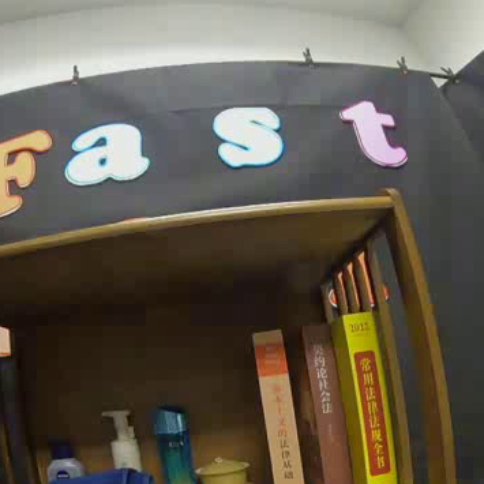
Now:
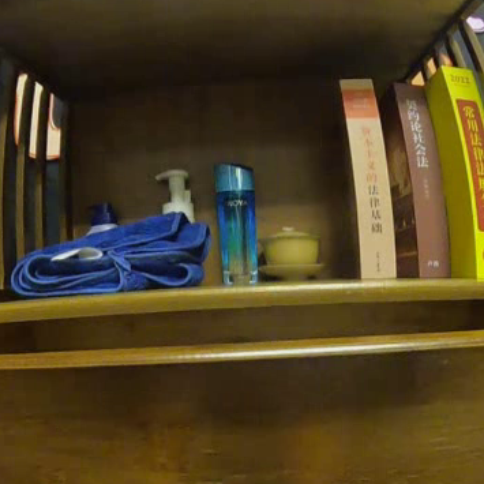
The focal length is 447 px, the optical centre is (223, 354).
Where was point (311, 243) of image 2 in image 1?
[240, 474]
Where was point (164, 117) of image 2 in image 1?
[103, 347]
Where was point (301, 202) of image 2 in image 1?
[231, 426]
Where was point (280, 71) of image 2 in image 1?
[202, 297]
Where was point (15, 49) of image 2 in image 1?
out of view
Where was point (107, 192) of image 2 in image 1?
[61, 420]
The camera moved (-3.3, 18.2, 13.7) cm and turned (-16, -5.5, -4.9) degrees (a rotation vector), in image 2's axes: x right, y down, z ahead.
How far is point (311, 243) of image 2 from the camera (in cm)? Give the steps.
Match in image 1: (240, 474)
Lens distortion: too large to triangulate
Depth ≈ 54.6 cm
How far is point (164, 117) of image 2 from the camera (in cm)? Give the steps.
Match in image 1: (103, 347)
Lens distortion: too large to triangulate
Depth ≈ 60.0 cm
